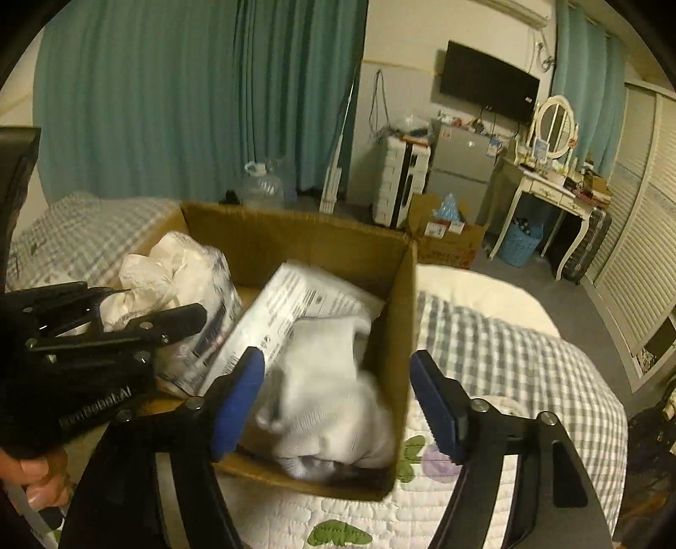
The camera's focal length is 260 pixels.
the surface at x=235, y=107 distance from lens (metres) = 1.560
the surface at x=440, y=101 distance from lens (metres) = 1.358
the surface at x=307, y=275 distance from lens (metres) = 0.211
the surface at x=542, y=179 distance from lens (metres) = 1.168
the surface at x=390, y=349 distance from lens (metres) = 0.160
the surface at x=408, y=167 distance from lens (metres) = 1.357
